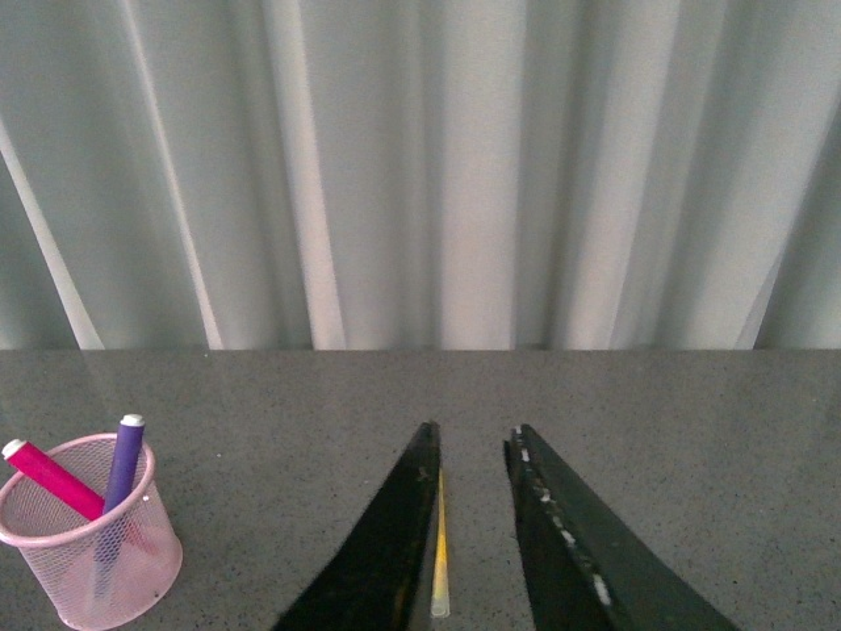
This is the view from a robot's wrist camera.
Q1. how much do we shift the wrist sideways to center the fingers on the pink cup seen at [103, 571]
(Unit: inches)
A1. 8 inches left

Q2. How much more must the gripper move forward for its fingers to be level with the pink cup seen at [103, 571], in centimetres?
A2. 12 centimetres

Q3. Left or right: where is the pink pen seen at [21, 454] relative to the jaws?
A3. Left

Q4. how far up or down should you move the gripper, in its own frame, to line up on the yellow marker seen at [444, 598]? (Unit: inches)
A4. 11 inches down

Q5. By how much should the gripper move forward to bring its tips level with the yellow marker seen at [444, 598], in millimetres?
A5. 135 millimetres

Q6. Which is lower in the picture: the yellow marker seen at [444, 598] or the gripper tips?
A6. The yellow marker seen at [444, 598]

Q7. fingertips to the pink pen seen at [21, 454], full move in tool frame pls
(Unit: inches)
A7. 10 inches left, 6 inches down, 6 inches forward

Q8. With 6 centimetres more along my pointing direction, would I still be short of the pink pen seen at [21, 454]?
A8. Yes

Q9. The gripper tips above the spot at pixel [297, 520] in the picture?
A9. Yes

